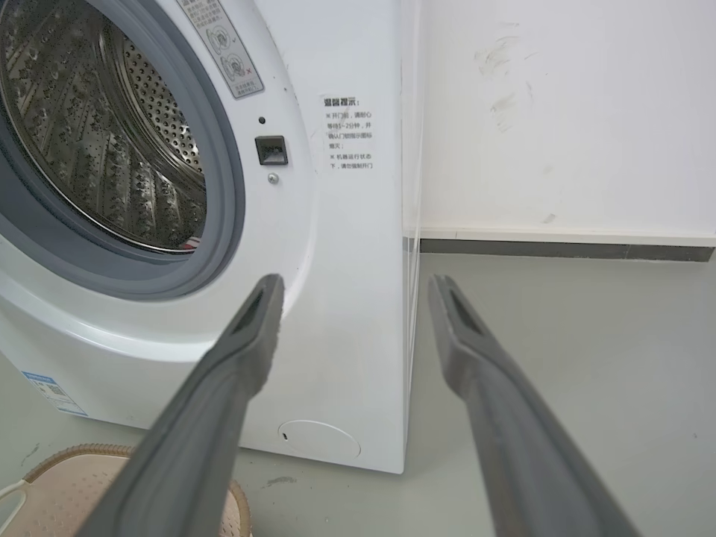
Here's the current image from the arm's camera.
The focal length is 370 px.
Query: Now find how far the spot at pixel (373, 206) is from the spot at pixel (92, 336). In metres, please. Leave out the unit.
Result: 0.419
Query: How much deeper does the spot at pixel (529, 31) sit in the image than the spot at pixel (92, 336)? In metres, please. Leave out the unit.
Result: 0.198
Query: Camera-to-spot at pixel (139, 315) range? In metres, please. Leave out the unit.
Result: 0.432
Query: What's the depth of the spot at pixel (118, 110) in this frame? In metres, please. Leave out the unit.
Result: 0.659
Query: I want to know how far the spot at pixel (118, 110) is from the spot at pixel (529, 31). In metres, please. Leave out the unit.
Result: 0.766
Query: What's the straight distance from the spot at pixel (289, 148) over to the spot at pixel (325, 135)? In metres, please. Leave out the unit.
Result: 0.042
